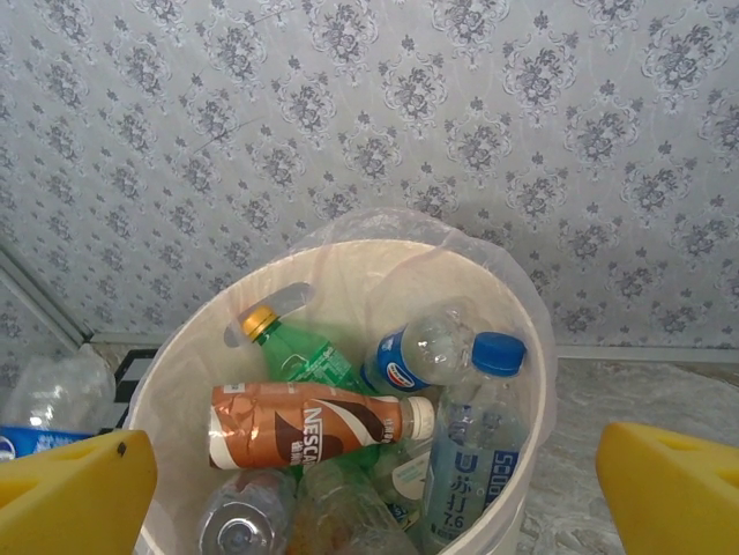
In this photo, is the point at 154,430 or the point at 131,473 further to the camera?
the point at 154,430

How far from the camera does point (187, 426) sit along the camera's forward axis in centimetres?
33.3

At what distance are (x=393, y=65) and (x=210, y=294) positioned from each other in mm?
468

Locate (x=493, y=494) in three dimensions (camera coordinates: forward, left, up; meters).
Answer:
(0.289, -0.079, -0.139)

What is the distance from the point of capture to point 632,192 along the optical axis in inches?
18.38

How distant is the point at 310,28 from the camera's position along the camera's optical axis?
1.393ft

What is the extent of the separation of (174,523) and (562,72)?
462 mm

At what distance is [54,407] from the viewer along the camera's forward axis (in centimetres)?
72.0

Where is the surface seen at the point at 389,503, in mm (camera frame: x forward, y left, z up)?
(376, -16, -189)

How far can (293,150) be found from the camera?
1.697ft

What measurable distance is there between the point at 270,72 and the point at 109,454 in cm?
45.5

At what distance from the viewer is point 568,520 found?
1.490 ft

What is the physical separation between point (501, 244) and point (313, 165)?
9.58 inches

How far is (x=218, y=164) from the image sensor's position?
55.3cm

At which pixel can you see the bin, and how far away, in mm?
[348, 269], 390 mm

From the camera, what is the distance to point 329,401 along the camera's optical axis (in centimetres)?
31.5

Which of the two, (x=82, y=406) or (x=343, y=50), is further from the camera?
(x=82, y=406)

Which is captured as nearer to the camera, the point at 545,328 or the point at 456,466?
the point at 545,328
